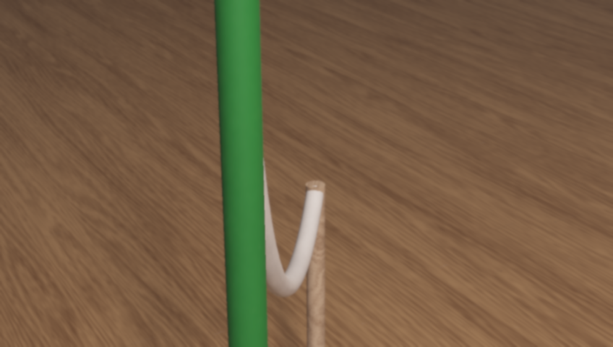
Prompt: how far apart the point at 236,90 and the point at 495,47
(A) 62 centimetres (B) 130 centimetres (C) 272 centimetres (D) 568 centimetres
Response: (B) 130 centimetres

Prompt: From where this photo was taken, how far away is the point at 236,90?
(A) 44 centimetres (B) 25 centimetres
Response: (A) 44 centimetres

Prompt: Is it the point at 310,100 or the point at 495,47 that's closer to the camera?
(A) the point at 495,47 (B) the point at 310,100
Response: (B) the point at 310,100

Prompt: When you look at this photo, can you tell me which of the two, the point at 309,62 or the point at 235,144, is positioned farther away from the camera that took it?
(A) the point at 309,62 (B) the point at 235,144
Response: (A) the point at 309,62

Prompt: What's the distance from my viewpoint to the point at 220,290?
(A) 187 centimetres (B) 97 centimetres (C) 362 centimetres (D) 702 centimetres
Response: (B) 97 centimetres

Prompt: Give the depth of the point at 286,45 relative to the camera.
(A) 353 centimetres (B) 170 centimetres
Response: (B) 170 centimetres

